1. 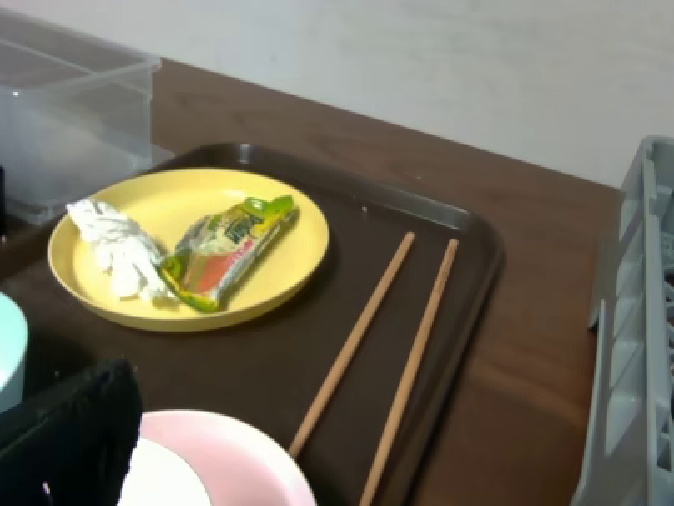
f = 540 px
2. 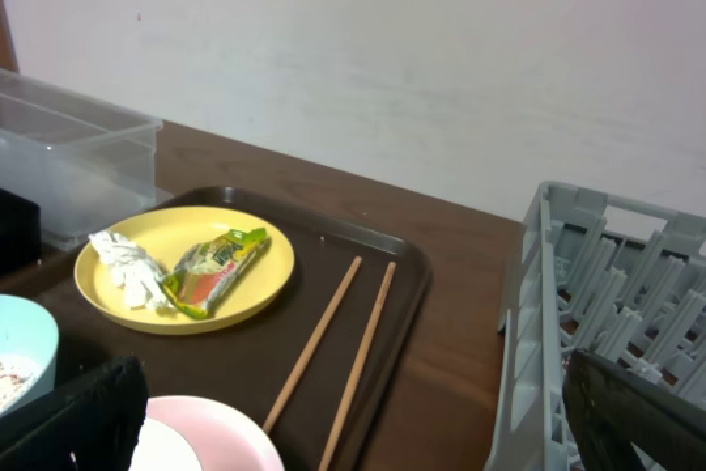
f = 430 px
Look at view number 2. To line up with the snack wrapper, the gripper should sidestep left.
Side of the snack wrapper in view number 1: left.
